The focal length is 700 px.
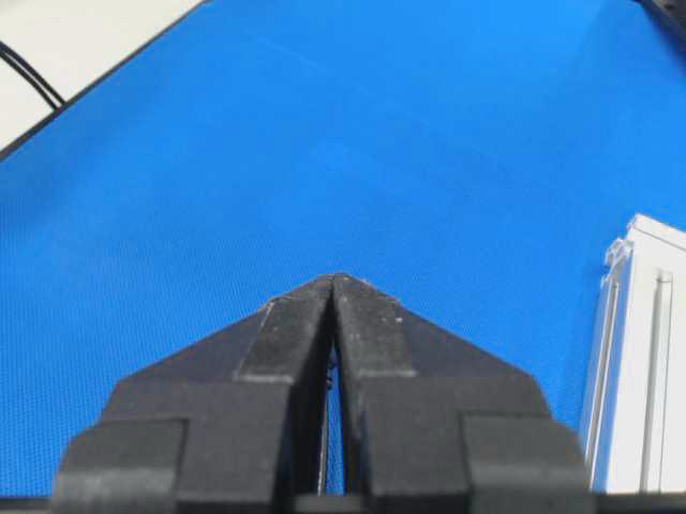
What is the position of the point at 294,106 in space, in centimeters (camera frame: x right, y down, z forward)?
(-2.3, -8.3, 36.1)

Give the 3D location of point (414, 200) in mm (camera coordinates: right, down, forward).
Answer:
(36, -32, 335)

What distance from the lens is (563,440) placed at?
2.73 inches

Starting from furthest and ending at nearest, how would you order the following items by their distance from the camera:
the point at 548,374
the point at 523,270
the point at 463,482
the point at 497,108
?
1. the point at 497,108
2. the point at 523,270
3. the point at 548,374
4. the point at 463,482

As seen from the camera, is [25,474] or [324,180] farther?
[324,180]

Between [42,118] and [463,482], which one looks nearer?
[463,482]

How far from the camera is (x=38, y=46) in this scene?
1.138ft

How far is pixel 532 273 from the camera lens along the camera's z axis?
1.053ft

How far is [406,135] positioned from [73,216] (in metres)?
0.17

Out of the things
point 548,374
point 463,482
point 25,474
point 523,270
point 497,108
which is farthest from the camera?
point 497,108

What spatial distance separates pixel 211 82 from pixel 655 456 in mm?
264

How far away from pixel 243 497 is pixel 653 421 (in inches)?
8.98

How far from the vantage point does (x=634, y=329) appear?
277mm

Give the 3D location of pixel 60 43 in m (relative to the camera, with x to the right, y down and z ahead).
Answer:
(-0.141, -0.113, 0.352)

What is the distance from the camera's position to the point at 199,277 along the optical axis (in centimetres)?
27.7

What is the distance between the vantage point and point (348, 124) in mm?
361

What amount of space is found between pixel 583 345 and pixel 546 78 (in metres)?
0.21

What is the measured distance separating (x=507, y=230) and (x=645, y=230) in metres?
0.06

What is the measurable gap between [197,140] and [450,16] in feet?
0.72

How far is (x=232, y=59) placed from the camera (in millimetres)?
374

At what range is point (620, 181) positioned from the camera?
383mm

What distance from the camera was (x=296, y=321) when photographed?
4.38 inches

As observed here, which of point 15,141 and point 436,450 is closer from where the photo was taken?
point 436,450
